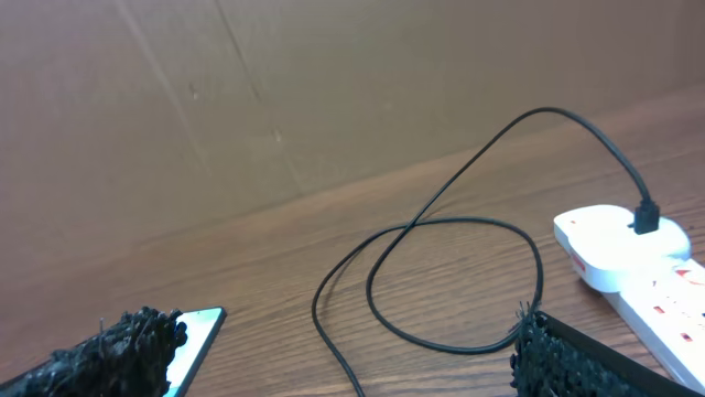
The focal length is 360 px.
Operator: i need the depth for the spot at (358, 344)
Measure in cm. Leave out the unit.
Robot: 33
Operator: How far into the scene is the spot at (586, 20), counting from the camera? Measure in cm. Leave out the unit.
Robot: 50
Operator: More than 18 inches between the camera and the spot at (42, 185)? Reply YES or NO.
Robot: YES
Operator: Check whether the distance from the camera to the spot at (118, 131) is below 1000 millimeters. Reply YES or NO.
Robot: YES
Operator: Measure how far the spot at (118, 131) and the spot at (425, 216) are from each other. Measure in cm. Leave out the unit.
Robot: 54
